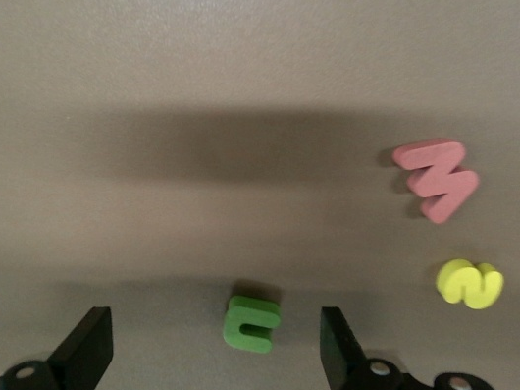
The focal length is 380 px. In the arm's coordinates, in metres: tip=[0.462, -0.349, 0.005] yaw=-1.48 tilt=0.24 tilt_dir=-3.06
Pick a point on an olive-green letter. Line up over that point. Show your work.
Olive-green letter: pixel (251, 322)
Going straight down, the gripper lands at: (218, 299)
Offset right in the image ≈ 0.015 m
Offset up in the image ≈ -0.007 m
Image right, in the arm's axes = (cos(yaw), sin(yaw)) = (cos(-1.48), sin(-1.48)) = (0.091, -0.996)
Image up, in the arm's axes = (-sin(yaw), cos(yaw)) = (0.996, 0.091)
Move = offset right × image right + offset up × image up = 0.015 × (0.091, -0.996) + (-0.007) × (0.996, 0.091) = (-0.006, -0.016) m
Goal = tip + move = (0.462, -0.349) + (-0.006, -0.016) = (0.456, -0.365) m
Length of the move = √((-0.006)² + (-0.016)²) = 0.017 m
Lined up before moving (within 0.02 m)? 0.017 < 0.02, so yes
